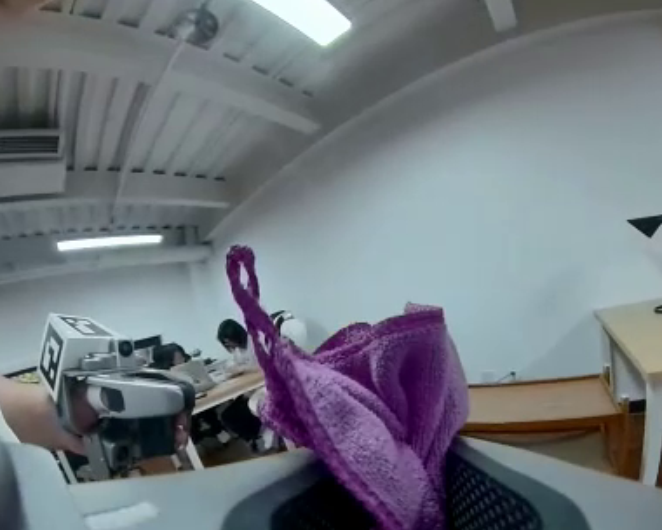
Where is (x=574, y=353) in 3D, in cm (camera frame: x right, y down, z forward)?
(131.4, 45.7, 97.7)

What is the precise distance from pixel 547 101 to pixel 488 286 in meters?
1.208

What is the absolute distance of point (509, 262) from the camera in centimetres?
128.4

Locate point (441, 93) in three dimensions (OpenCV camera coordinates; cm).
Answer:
(67.3, -122.4, 159.8)

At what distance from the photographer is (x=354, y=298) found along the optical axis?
6.876 feet

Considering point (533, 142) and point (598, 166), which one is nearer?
point (598, 166)

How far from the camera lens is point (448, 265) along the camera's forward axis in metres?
1.554

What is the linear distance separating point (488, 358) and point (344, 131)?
2.089 metres

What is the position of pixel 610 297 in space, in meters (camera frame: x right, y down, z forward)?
(1.427, 0.110, 0.859)

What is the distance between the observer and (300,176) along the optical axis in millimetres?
2548

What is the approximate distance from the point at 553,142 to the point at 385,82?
1279 mm

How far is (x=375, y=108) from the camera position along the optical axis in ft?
6.461

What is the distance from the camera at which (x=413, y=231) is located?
1.736m

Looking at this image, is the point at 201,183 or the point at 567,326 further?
the point at 201,183

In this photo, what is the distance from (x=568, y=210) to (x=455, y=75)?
1.200m

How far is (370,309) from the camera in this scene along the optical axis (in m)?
1.988

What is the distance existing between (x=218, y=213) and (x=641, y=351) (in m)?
4.079

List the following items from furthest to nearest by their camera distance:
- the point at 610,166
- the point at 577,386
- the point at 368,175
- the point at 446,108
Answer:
1. the point at 368,175
2. the point at 446,108
3. the point at 610,166
4. the point at 577,386

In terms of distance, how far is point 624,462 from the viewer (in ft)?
0.854

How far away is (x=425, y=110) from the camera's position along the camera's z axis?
168.0cm

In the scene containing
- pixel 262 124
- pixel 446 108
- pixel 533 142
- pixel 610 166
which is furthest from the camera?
pixel 262 124

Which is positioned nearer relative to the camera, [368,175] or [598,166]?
[598,166]

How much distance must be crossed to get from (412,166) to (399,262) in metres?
0.678
